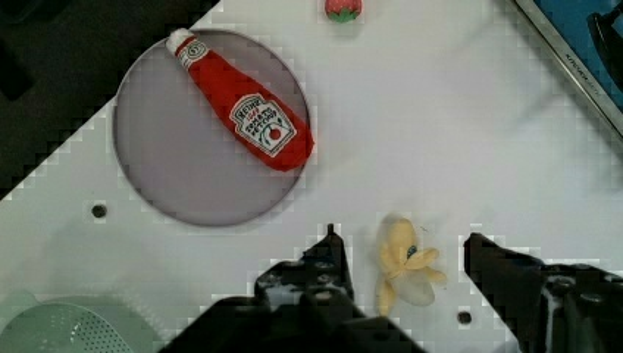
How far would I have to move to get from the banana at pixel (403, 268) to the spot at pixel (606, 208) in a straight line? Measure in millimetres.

289 millimetres

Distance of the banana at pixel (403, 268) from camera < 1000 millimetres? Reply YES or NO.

YES

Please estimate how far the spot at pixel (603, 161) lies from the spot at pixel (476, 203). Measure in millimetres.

181 millimetres

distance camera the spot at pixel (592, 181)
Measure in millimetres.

609 millimetres

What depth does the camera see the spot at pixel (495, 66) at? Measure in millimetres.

606 millimetres

